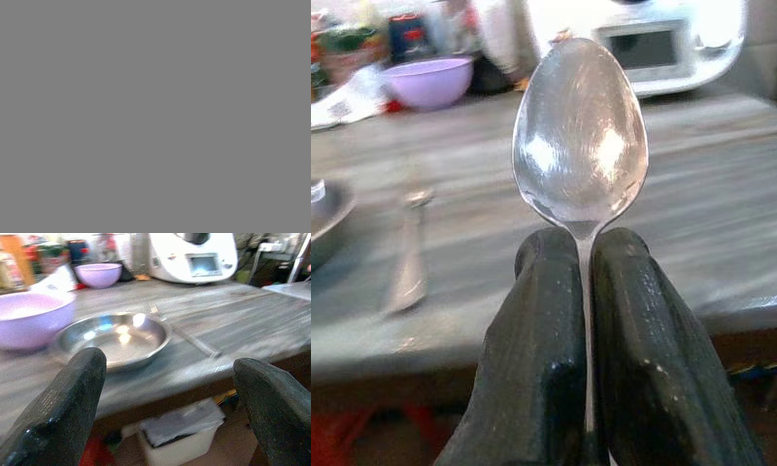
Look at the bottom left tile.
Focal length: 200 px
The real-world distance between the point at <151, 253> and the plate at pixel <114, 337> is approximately 0.472 m.
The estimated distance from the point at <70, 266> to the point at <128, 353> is 0.524 m.
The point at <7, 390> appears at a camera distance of 0.233 m.
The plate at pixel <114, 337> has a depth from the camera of 0.324 m.
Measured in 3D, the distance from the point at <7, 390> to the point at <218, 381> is 0.261 m.
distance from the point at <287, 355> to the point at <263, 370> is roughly 0.277 m
